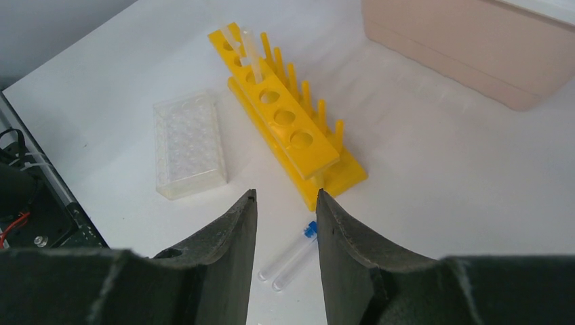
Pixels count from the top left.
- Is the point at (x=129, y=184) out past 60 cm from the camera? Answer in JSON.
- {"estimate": false}
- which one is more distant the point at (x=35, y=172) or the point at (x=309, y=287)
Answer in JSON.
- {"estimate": "point at (x=35, y=172)"}
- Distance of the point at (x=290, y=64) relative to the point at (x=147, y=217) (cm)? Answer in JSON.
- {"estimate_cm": 25.3}
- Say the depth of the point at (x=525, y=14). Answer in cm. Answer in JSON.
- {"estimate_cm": 26.1}
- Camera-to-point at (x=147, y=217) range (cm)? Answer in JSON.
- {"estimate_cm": 35.8}
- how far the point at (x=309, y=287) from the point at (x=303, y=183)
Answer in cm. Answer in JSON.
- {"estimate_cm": 11.1}
